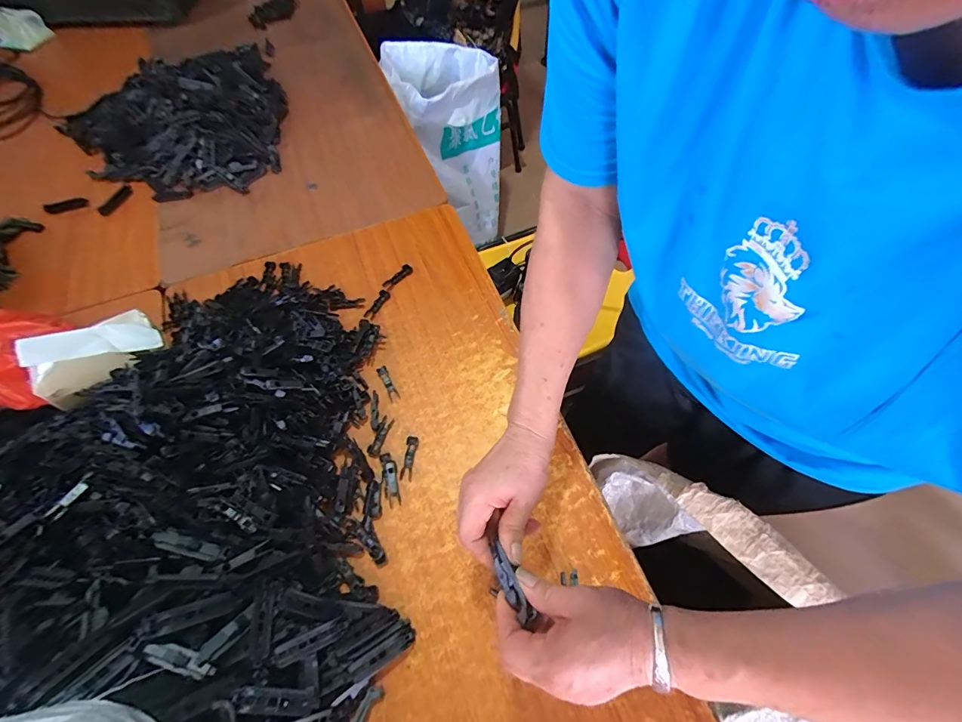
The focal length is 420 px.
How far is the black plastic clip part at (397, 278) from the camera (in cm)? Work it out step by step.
Opposite edges: (384, 288), (411, 265)
Real size: about 5.6 cm
Size in the image = sqrt((411 - 384)^2 + (288 - 265)^2) = 35 px
Depth = focal length * real size / size in the image = 420 * 5.6 / 35 = 67.2 cm
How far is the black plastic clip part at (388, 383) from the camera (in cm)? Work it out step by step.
Opposite edges: (379, 366), (396, 399)
Real size: about 5.1 cm
Size in the image = sqrt((396 - 379)^2 + (399 - 366)^2) = 37 px
Depth = focal length * real size / size in the image = 420 * 5.1 / 37 = 57.9 cm
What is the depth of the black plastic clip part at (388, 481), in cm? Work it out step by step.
Opposite edges: (386, 452), (393, 501)
Real size: about 6.1 cm
Size in the image = sqrt((393 - 386)^2 + (501 - 452)^2) = 49 px
Depth = focal length * real size / size in the image = 420 * 6.1 / 49 = 52.3 cm
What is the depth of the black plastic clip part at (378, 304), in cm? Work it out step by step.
Opposite edges: (387, 290), (368, 319)
Real size: about 5.3 cm
Size in the image = sqrt((387 - 368)^2 + (319 - 290)^2) = 35 px
Depth = focal length * real size / size in the image = 420 * 5.3 / 35 = 63.6 cm
